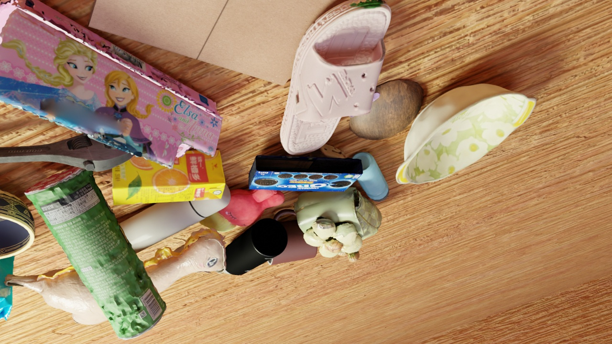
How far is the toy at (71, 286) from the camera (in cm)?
62.6
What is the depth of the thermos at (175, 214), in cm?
64.5
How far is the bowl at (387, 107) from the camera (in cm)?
60.4
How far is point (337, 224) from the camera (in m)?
0.686
